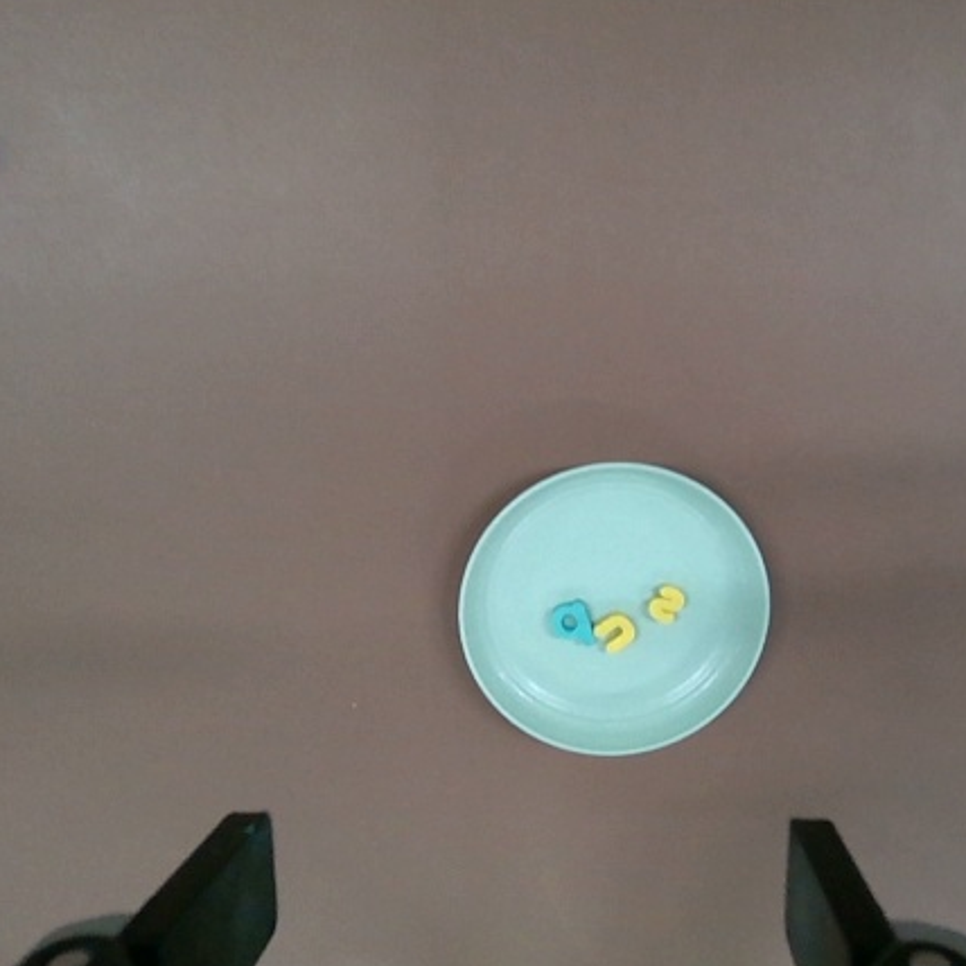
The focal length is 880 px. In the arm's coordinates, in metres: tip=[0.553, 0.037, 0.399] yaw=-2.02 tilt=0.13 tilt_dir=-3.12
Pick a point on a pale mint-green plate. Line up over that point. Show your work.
Pale mint-green plate: pixel (603, 533)
Going straight down, the gripper lands at: (535, 471)
Error right in the picture ≈ 0.042 m
Error up in the picture ≈ -0.042 m
Picture right, in the arm's axes = (cos(yaw), sin(yaw)) = (cos(-2.02), sin(-2.02)) = (-0.434, -0.901)
Picture up, in the arm's axes = (-sin(yaw), cos(yaw)) = (0.901, -0.434)
Move = error right × picture right + error up × picture up = 0.042 × (-0.434, -0.901) + (-0.042) × (0.901, -0.434) = (-0.056, -0.020) m
Target = tip + move = (0.553, 0.037) + (-0.056, -0.020) = (0.497, 0.017) m
Length of the move = √((-0.056)² + (-0.020)²) = 0.059 m
Already lined up (within 0.02 m)? 0.059 ≥ 0.02, so no
